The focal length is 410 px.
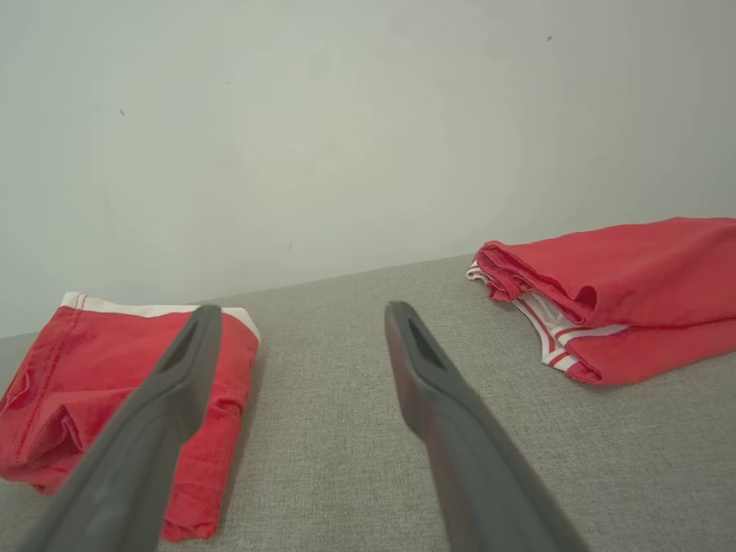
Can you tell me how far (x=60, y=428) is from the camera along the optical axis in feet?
0.66

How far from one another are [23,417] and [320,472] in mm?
187

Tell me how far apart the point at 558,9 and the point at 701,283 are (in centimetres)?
41.2

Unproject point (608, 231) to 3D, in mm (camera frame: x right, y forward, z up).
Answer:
(205, 382, 38)

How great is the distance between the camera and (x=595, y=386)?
264mm

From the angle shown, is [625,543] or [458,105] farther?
[458,105]

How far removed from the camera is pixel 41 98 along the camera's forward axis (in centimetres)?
55.6

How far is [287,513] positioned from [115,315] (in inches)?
8.07

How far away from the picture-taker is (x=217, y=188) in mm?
612

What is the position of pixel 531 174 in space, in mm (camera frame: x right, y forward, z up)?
(226, 619, 142)

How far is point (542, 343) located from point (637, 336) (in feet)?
0.18

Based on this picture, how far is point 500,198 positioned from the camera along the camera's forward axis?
2.068 feet

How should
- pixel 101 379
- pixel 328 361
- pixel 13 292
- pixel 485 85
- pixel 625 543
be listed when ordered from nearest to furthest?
pixel 625 543
pixel 101 379
pixel 328 361
pixel 485 85
pixel 13 292

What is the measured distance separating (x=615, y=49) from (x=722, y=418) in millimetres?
500

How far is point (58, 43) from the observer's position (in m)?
0.53

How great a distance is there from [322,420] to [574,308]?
17.7cm

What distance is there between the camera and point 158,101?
1.851ft

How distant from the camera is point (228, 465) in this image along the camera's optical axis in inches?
8.78

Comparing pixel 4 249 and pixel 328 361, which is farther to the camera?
pixel 4 249

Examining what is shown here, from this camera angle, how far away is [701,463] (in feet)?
0.69

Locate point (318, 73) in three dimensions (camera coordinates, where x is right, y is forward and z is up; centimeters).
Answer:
(-6.8, 56.0, 27.0)

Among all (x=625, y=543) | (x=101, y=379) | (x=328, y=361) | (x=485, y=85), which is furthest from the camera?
(x=485, y=85)
